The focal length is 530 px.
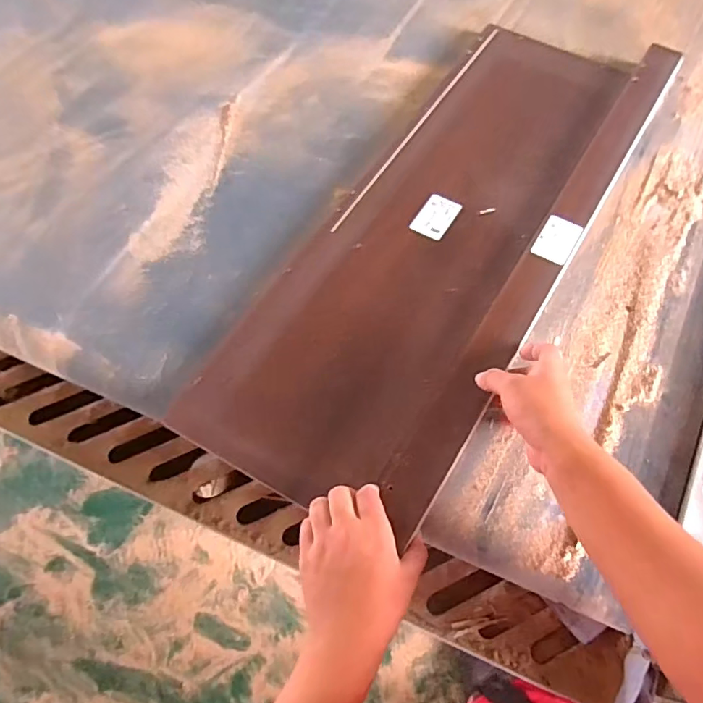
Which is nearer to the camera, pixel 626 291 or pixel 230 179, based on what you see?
pixel 626 291

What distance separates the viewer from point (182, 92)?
0.882m

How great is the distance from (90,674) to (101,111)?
1311 millimetres

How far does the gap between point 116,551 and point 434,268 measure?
4.406 feet

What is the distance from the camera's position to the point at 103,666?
1405mm

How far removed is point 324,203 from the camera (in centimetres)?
71.3

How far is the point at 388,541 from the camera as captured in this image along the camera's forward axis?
0.426 m

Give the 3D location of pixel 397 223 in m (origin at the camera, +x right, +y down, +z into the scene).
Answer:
(0.064, -0.152, 0.668)

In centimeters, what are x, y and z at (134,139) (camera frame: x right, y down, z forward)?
(-28.2, -28.3, 83.2)

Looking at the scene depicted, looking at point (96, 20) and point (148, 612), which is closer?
point (96, 20)

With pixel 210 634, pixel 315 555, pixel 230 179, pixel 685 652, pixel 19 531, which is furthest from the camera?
pixel 19 531

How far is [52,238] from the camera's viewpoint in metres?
0.760

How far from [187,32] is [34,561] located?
1.381 meters

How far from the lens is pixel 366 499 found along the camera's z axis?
1.499ft

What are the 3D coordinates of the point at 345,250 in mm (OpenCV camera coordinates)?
(2, -116, 662)

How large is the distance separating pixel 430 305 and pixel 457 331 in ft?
0.155

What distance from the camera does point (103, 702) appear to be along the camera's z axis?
53.94 inches

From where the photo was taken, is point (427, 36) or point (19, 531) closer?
point (427, 36)

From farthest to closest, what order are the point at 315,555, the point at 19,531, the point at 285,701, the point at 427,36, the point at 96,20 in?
1. the point at 19,531
2. the point at 96,20
3. the point at 427,36
4. the point at 315,555
5. the point at 285,701

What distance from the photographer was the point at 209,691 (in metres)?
1.340

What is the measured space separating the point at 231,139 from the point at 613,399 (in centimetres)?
61.1

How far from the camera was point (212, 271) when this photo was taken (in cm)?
68.8

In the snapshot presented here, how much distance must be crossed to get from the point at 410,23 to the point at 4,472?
63.61 inches
